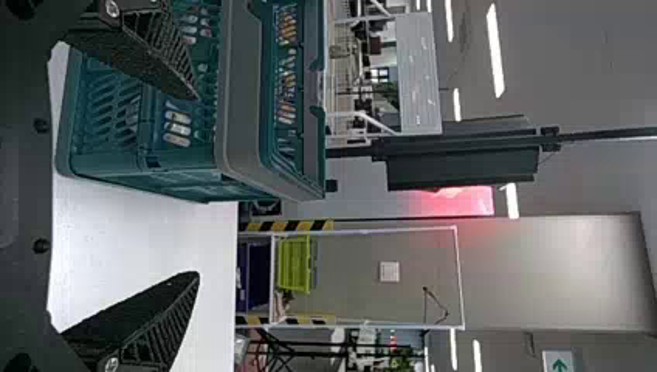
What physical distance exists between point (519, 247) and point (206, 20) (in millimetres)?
2288

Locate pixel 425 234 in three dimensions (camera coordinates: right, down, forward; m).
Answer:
(0.616, 0.337, 2.257)

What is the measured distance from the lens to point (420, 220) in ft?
7.542

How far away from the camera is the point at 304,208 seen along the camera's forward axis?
8.026 feet

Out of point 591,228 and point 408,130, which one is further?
point 591,228

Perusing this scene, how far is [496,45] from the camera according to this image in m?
4.504

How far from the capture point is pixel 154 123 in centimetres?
36.2

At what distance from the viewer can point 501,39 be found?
14.385 feet

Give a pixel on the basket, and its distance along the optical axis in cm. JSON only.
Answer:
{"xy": [233, 117], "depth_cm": 34.0}

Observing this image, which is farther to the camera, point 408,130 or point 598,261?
point 598,261

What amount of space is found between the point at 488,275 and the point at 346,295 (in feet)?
3.053

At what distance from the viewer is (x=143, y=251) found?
19.63 inches

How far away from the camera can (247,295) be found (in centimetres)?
181.5

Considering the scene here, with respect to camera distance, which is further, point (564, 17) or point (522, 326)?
point (564, 17)

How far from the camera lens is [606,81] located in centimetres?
236.4

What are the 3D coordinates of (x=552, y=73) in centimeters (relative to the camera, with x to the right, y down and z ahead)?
(205.3, -104.1, 312.8)

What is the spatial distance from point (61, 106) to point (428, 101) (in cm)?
153.5

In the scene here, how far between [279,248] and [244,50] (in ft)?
5.967
